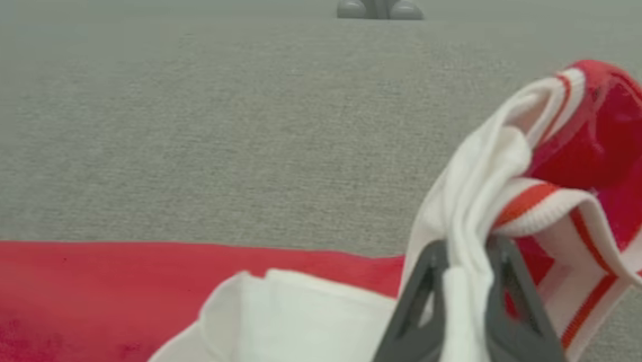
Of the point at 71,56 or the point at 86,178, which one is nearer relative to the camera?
the point at 86,178

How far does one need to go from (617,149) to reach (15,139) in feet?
1.046

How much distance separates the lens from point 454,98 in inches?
11.81

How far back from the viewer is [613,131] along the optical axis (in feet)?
0.425

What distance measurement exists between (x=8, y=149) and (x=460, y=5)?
1.630 feet

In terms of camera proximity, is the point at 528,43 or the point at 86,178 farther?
the point at 528,43

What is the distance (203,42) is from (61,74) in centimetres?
8.8

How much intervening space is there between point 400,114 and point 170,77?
15.1 centimetres

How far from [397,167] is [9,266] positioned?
16.3 cm

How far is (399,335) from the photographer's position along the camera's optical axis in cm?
7.9

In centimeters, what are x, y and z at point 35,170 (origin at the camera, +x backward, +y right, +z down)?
(-31.8, -14.1, -0.4)

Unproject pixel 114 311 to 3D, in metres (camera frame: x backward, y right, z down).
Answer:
(-0.218, -0.073, 0.048)

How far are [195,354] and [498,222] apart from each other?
0.284 ft

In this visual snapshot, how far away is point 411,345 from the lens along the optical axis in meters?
0.076

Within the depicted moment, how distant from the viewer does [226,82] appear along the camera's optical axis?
353 mm

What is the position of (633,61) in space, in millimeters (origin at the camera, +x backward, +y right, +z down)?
(-300, 181, -71)

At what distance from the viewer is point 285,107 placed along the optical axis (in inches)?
12.59

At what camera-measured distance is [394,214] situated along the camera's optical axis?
24.3cm

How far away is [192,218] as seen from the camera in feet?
0.875

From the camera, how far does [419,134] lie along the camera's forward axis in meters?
0.281

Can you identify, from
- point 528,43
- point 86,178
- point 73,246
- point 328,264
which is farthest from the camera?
point 528,43

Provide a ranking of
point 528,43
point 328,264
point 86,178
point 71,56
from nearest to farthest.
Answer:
point 328,264 < point 86,178 < point 528,43 < point 71,56
